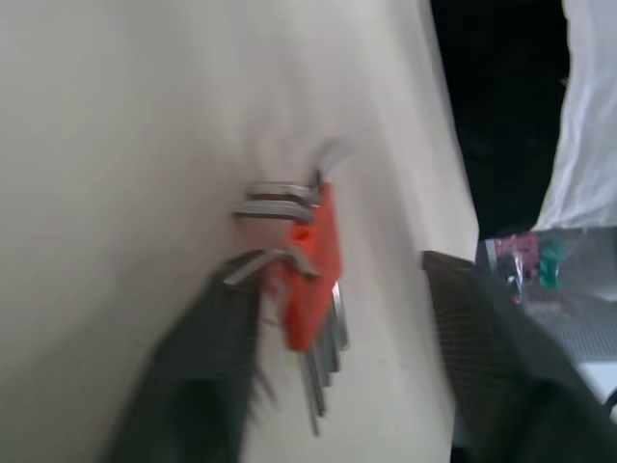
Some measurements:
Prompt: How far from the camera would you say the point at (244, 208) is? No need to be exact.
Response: 4 inches

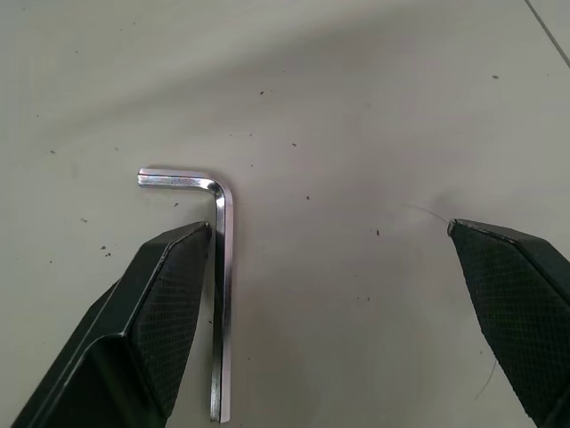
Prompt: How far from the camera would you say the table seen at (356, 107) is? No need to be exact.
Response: 5 inches

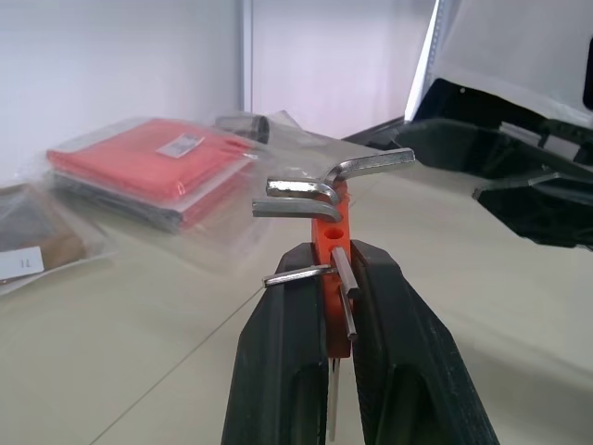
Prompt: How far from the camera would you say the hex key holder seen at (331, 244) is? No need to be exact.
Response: 3 inches

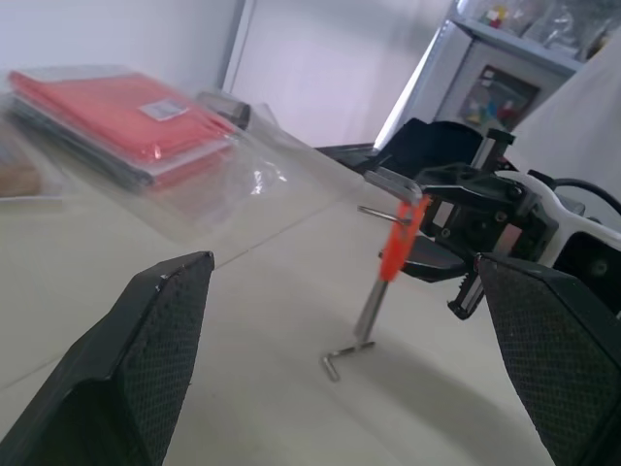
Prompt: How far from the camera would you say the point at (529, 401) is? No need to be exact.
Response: 3 inches

